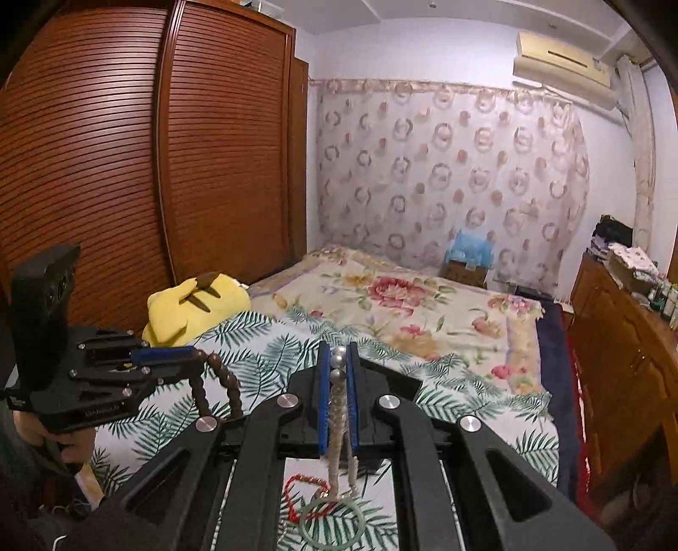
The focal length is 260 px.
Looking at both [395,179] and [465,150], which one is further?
[395,179]

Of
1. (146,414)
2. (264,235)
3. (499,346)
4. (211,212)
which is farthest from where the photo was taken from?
(264,235)

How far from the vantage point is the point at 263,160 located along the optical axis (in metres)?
1.142

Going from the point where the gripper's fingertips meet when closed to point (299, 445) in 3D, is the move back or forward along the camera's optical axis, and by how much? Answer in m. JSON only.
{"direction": "back", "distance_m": 0.063}

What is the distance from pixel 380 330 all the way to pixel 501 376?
49.1 cm

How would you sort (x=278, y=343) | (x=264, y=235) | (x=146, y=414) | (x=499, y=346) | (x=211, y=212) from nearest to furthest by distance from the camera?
(x=146, y=414) < (x=278, y=343) < (x=499, y=346) < (x=211, y=212) < (x=264, y=235)

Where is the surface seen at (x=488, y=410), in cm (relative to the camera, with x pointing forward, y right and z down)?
(32.7, 23.8, 19.4)

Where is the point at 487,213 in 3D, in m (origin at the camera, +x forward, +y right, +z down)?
(1.713, 1.152, -0.560)

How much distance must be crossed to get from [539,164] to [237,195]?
200.6 cm

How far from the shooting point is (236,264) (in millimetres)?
1170

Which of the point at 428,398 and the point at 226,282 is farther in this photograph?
the point at 226,282

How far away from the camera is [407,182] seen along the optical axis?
75.34 inches

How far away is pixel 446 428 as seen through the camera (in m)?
0.069

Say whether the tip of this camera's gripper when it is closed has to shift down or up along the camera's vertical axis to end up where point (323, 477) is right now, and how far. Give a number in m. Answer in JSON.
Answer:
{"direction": "down", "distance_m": 0.197}

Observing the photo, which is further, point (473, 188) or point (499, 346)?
point (473, 188)

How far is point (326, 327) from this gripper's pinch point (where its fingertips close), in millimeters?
799

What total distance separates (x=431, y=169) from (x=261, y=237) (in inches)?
54.75

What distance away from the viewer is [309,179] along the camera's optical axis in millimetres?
2252

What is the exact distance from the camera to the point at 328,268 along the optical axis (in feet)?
4.558

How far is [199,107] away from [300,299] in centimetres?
93.0

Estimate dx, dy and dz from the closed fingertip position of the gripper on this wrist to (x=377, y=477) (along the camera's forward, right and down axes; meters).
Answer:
(0.126, 0.048, 0.198)

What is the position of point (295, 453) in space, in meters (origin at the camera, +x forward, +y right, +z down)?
(0.067, -0.013, 0.050)

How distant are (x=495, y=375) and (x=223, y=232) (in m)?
1.215

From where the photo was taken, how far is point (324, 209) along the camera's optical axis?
7.766 ft

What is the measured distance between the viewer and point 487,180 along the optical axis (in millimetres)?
1611

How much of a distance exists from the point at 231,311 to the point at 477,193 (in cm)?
184.9

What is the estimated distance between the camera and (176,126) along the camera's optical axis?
2.235ft
